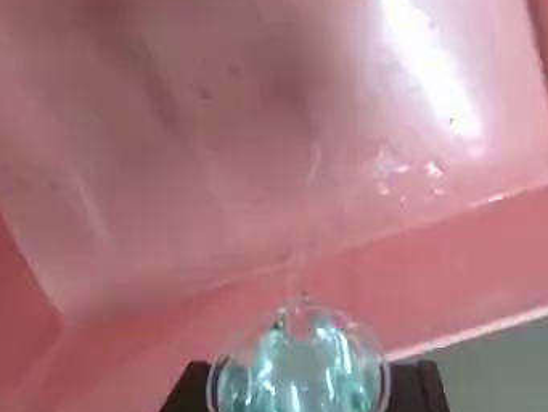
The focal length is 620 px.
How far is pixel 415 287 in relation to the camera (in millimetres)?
285

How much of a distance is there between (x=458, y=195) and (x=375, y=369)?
215mm

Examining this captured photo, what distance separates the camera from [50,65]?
1.073 feet

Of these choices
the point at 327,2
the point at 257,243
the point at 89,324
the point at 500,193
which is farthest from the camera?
the point at 89,324

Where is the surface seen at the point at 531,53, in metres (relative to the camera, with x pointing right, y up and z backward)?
(0.129, 0.076, -0.296)

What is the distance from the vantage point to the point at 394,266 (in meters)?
0.308

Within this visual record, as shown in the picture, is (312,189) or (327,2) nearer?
(327,2)

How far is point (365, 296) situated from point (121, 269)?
0.482ft

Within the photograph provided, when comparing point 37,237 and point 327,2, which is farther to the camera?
point 37,237

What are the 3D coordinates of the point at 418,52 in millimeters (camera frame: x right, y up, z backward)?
(72, 77, -303)

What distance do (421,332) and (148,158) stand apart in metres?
0.171

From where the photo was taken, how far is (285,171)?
1.093 feet

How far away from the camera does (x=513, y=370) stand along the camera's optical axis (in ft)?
1.198

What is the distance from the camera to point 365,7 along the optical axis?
0.298 m

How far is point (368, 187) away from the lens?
331mm

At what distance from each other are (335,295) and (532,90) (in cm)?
14.4

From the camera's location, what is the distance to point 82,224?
35.7 centimetres

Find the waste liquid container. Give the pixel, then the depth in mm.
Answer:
[235,44], 312 mm
